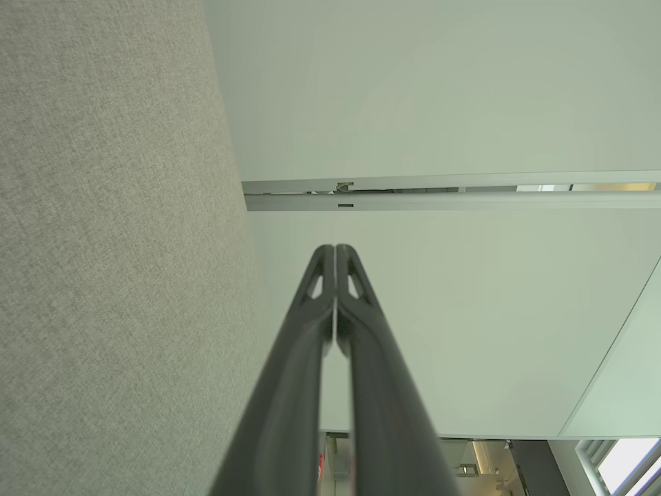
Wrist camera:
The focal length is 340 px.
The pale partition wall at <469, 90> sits 57.7 cm from the camera.
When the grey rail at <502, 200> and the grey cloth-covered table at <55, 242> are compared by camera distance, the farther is the grey rail.
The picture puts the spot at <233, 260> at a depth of 39.7 cm.
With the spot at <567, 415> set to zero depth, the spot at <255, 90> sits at -39.6 cm.
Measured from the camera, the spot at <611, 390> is 93.8 cm away.
